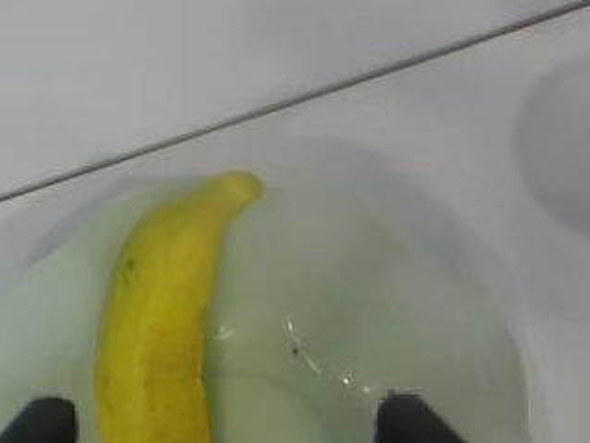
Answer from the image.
1. Estimate depth: the plate @ x=432, y=347. Round it.
35 centimeters
2. How far does the spot at x=291, y=250 lie from the point of view of this shot? Round it.
35 centimeters
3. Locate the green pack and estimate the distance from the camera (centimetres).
green pack not visible
4. I need to know which of the banana @ x=168, y=438 and the spot at x=315, y=159 is farther from the camera.
the spot at x=315, y=159
